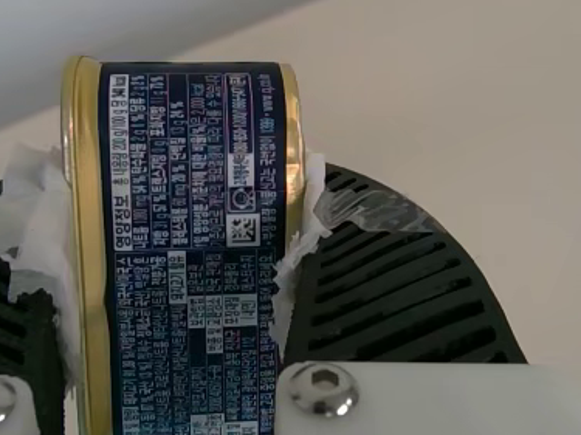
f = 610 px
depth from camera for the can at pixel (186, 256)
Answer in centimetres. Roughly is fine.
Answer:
About 11 cm
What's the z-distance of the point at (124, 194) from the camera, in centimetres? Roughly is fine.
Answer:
About 11 cm
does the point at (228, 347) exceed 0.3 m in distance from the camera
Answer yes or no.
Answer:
No
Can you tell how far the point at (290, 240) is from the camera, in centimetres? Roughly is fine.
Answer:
About 12 cm
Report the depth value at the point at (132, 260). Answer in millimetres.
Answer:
About 112 mm
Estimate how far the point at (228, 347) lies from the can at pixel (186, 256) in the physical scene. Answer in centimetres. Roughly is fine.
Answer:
About 2 cm
